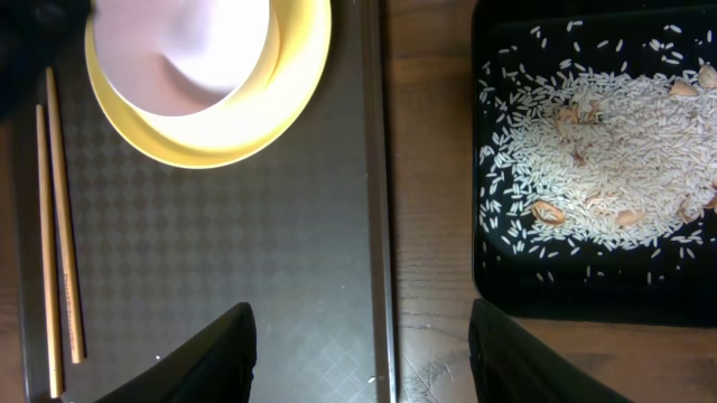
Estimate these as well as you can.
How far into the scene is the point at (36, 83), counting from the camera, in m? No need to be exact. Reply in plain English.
From the viewpoint of this photo, the point at (36, 83) is 0.29 meters away.
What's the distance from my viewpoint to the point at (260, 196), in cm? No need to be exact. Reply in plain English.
The point at (260, 196) appears at a camera distance of 26 centimeters.
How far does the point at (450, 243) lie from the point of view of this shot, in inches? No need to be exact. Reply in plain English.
From the lens, the point at (450, 243) is about 9 inches away.
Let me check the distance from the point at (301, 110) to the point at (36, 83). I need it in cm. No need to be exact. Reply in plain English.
The estimated distance from the point at (36, 83) to the point at (301, 110) is 23 centimeters.
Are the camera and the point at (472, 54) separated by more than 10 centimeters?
yep
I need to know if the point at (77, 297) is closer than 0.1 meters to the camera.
nope
